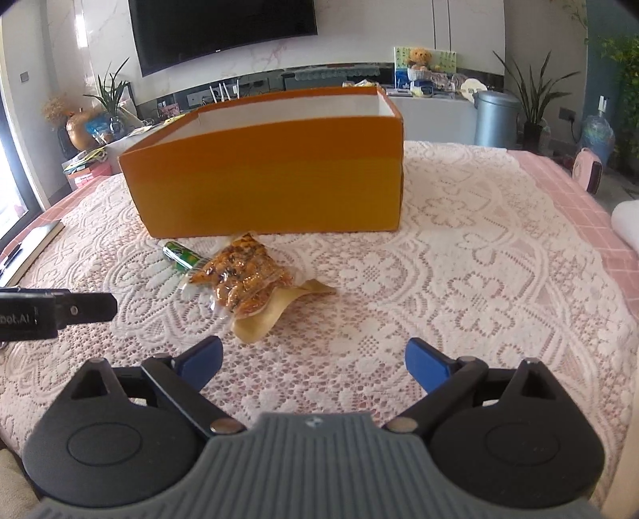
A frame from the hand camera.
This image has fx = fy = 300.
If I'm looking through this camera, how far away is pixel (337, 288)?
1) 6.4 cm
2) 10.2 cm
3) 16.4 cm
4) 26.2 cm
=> 4) 26.2 cm
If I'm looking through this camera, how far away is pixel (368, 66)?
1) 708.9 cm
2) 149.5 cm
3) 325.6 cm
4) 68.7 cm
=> 2) 149.5 cm
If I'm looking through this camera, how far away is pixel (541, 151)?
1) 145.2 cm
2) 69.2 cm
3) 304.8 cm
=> 1) 145.2 cm
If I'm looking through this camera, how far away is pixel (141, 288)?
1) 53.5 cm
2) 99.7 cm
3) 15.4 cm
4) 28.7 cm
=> 4) 28.7 cm
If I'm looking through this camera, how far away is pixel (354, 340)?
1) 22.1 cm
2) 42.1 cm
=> 1) 22.1 cm
